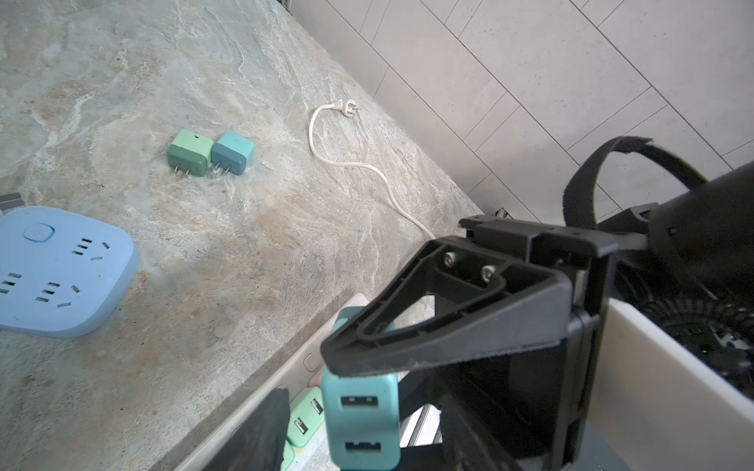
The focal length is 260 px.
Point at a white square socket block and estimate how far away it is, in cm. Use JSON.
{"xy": [69, 259], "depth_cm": 23.3}
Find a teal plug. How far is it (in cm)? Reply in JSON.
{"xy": [362, 422], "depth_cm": 9.0}
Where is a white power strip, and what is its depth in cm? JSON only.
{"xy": [294, 376], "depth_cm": 27.1}
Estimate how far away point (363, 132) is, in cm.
54.1
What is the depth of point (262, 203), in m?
0.374
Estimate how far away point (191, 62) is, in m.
0.424
